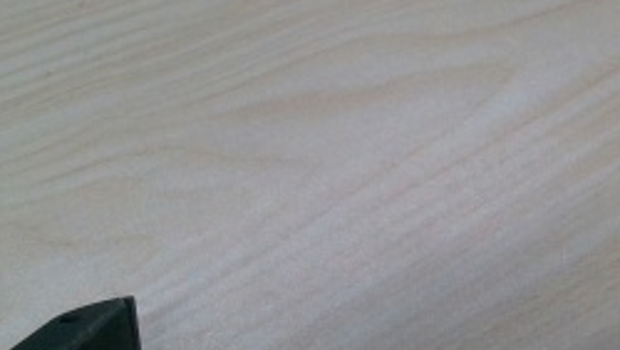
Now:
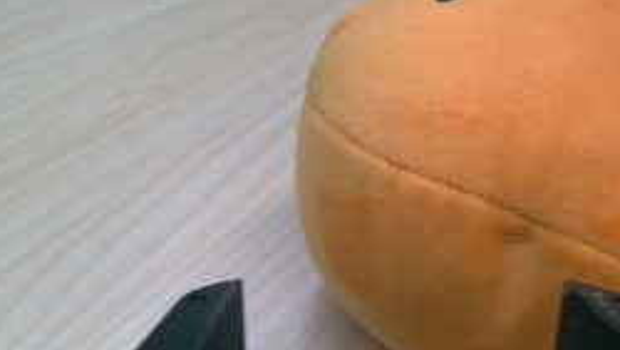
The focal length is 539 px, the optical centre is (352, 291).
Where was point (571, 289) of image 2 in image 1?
on the gripper
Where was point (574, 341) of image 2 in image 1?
on the gripper
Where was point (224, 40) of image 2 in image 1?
out of view
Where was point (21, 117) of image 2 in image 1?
out of view
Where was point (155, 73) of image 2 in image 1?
out of view
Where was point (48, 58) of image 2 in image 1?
out of view
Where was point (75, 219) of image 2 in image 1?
out of view
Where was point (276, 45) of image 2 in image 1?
out of view
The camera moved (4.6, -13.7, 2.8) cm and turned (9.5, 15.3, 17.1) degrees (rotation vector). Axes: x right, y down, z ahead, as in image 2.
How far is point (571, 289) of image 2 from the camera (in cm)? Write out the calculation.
Same point in image 1: it moves with the camera, so can't triangulate
Depth by eye ≈ 9.3 cm
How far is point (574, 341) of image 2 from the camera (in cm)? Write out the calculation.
Same point in image 1: it moves with the camera, so can't triangulate
Depth by eye ≈ 9.2 cm
